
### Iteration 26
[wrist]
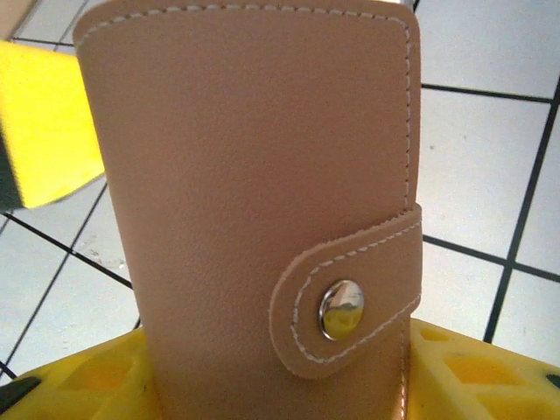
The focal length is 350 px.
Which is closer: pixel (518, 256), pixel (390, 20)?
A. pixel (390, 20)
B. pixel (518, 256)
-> A
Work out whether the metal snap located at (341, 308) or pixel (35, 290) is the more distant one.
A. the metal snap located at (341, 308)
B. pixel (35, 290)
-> B

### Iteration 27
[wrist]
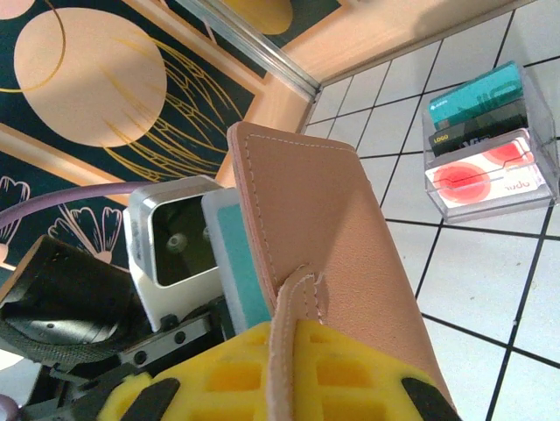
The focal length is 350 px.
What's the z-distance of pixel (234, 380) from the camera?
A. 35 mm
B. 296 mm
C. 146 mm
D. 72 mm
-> D
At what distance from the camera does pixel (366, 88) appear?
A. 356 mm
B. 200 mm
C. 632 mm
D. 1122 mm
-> C
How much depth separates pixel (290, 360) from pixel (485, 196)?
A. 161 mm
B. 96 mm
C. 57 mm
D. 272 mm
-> D

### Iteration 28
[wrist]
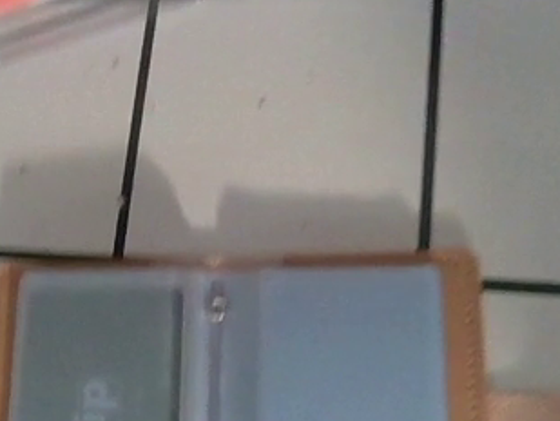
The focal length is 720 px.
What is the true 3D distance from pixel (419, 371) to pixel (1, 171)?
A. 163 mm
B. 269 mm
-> A
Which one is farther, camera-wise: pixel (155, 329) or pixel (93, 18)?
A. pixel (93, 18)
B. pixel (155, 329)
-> A
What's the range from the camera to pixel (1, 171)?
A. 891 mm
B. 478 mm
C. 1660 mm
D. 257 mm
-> D

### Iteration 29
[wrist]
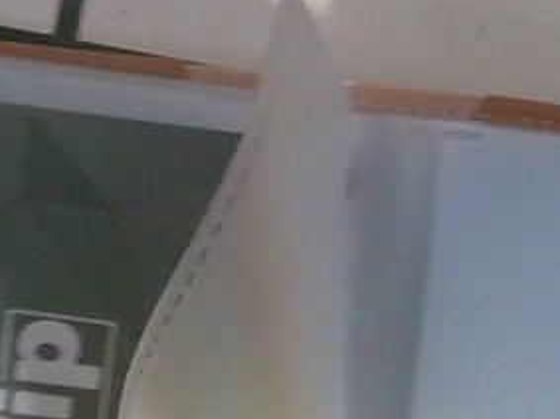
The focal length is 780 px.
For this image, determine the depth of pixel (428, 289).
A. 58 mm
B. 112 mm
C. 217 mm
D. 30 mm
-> B
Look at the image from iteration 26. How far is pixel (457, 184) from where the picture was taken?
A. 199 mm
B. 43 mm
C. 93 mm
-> A
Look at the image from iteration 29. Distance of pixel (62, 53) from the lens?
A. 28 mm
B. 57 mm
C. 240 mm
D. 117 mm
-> D
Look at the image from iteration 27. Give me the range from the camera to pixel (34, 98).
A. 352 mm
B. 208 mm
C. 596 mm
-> C
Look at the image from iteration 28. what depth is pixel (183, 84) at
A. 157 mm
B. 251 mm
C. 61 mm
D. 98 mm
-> B
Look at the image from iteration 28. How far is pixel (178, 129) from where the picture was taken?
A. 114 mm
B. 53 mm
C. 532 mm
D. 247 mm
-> D
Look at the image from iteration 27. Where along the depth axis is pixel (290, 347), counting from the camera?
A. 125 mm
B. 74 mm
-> B
